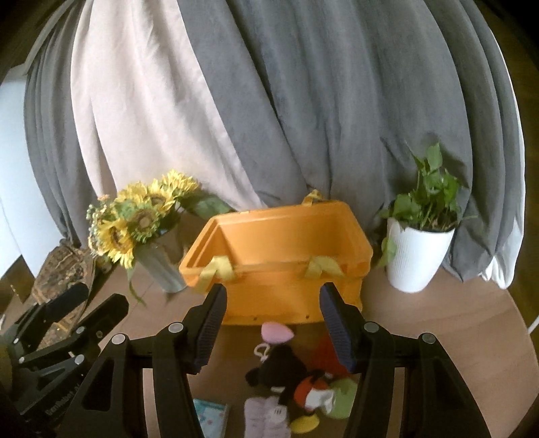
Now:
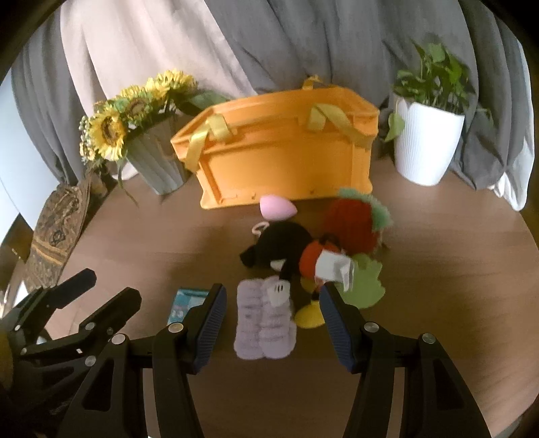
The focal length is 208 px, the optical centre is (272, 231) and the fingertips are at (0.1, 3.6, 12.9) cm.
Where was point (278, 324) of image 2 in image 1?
[277, 433]
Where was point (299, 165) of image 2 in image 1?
[297, 298]
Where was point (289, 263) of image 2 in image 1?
[286, 392]
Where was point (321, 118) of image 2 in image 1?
[318, 270]
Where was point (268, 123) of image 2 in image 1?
[270, 270]
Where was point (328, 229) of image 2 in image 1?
[318, 362]
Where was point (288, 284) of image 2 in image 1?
[285, 408]
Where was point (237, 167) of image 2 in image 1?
[241, 295]
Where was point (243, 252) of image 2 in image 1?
[247, 372]
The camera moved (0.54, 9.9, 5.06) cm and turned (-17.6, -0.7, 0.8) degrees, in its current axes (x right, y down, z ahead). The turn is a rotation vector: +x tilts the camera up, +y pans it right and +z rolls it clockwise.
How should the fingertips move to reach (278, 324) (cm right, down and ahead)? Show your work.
In image 1: (277, 433)
Lens distortion: too large to triangulate
Estimated depth ~ 17.2 cm
Right of the camera ~ 0.5 cm
Down from the camera ~ 8.2 cm
From the fingertips = (right, down, depth) - fingertips = (0.5, 8.2, 17.2) - (0.1, 3.6, 12.9) = (0.4, 4.6, 4.3) cm
If I closed now, would that point be between the fingertips? no
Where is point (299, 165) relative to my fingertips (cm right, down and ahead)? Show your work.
In image 1: (297, 298)
Lens distortion: too large to triangulate
Estimated depth ~ 28.4 cm
Right of the camera ~ 3.8 cm
Down from the camera ~ -9.5 cm
From the fingertips = (right, down, depth) - fingertips = (3.8, -9.5, 28.4) - (0.1, 3.6, 12.9) = (3.7, -13.1, 15.5) cm
If I closed now, would that point be between the fingertips? no
